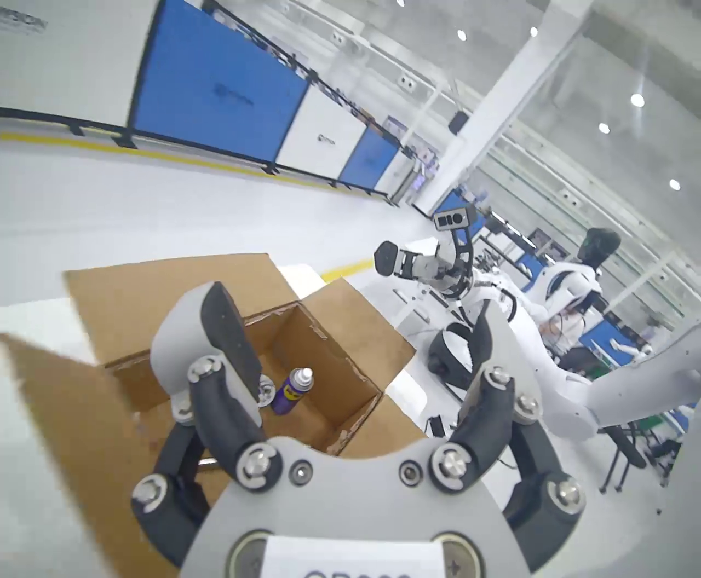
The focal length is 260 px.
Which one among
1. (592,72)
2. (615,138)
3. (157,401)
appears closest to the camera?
(157,401)

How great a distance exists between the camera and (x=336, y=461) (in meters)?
0.061

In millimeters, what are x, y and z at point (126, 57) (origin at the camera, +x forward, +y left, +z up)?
(1478, 1450, 1465)

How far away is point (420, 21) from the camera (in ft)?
15.712

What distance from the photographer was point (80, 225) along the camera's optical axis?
3.909 ft

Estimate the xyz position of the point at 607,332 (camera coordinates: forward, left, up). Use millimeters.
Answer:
(5220, -5308, -921)

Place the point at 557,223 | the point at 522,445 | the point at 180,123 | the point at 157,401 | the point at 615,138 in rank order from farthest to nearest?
the point at 557,223 > the point at 615,138 > the point at 180,123 > the point at 157,401 > the point at 522,445

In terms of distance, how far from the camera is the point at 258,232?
2.049 meters

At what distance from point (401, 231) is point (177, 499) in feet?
15.821

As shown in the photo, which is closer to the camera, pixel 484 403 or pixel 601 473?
pixel 484 403

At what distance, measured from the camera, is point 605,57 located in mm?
3480

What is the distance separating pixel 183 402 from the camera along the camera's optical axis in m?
0.082

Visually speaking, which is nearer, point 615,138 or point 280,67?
point 280,67

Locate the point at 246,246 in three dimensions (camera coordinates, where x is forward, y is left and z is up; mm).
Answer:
(1845, 775, 305)

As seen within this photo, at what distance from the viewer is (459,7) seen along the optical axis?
4.127 meters

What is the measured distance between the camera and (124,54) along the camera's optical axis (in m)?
1.459

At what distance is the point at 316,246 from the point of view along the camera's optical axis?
2.457 metres

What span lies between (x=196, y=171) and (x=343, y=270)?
59.30 inches

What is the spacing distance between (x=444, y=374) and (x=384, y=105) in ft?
19.055

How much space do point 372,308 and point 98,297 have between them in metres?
0.412

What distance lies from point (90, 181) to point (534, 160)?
7.222 m

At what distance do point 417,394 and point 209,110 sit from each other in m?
2.639

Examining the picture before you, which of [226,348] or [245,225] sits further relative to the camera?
[245,225]
